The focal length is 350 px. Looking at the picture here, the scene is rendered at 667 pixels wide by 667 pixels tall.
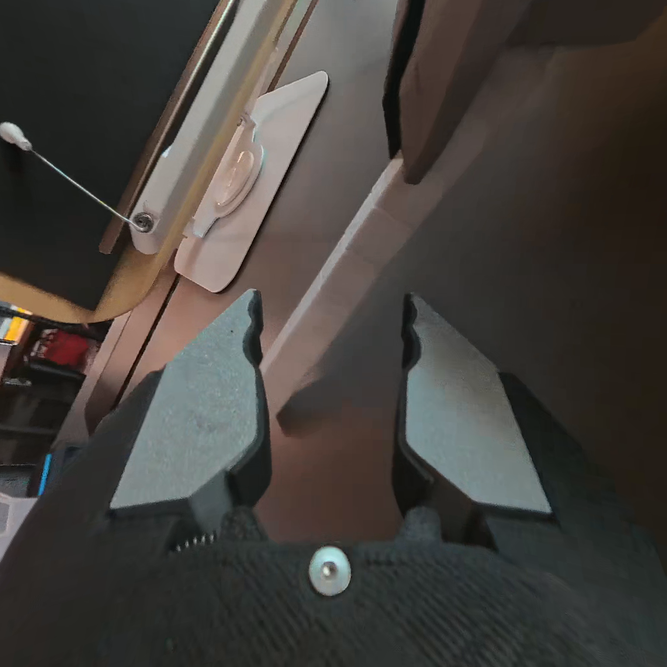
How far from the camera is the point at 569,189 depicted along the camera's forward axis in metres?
0.139

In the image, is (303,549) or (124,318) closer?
(303,549)

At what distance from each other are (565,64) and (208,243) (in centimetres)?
31.7

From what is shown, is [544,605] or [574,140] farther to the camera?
[574,140]

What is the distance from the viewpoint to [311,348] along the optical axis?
0.168 meters

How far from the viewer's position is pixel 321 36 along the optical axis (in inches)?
13.88

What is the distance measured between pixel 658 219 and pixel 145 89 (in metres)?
0.268

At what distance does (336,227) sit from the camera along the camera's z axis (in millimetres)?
234

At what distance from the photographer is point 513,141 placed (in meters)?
0.163

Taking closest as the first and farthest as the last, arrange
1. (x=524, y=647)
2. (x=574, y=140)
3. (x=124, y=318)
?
(x=524, y=647), (x=574, y=140), (x=124, y=318)

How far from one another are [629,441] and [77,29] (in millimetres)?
333

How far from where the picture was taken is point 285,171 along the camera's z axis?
308 mm

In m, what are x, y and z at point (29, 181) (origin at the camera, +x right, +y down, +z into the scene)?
(-0.178, -0.089, 0.204)

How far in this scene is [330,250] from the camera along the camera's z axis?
0.757 feet

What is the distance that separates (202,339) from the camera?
0.104 m

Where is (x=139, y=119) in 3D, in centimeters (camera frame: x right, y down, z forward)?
(-11.9, -13.2, 21.3)

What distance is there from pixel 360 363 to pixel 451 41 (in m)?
0.133

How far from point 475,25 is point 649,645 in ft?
0.378

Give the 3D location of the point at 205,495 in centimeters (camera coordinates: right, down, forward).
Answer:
(-2.3, 2.9, 6.5)

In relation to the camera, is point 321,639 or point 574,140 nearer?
point 321,639

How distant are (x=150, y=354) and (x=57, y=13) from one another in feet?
0.922

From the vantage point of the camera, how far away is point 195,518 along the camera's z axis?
0.064 metres

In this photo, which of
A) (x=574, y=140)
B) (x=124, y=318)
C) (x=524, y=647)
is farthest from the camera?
(x=124, y=318)
